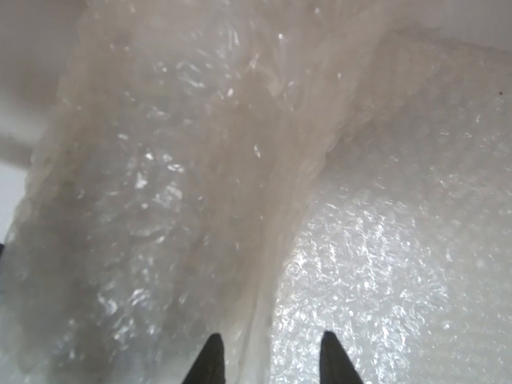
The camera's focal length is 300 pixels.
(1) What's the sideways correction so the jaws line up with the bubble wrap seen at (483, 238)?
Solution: right by 12.1 centimeters
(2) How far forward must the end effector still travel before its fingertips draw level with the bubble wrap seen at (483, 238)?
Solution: 7.7 centimeters
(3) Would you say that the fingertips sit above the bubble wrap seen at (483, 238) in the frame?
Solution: no
